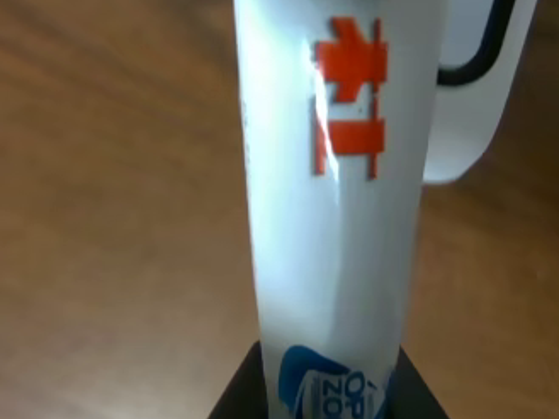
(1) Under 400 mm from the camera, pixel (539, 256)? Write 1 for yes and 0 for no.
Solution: 1
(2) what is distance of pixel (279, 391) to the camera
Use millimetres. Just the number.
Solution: 65
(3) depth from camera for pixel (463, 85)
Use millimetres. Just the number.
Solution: 174
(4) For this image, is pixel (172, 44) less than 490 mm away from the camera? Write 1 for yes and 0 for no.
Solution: 1
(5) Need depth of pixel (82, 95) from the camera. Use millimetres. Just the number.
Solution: 248
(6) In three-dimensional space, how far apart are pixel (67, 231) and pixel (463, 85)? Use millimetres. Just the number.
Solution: 173
